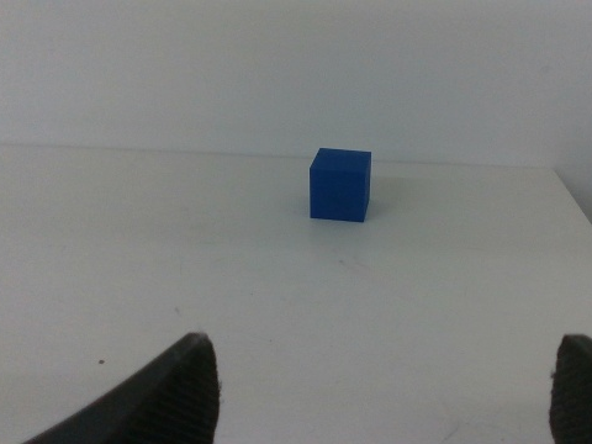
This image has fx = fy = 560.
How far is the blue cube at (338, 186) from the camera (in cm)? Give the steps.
True size ~ 6.7 cm
Opposite edges: (336, 219), (341, 149)
Size in the image = sqrt((341 - 336)**2 + (219 - 149)**2) = 70 px
Distance from the camera = focal length * true size / size in the image = 560 * 6.7 / 70 = 53.6 cm
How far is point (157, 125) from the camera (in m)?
0.631
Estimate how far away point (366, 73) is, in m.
0.597
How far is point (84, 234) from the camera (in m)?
0.469
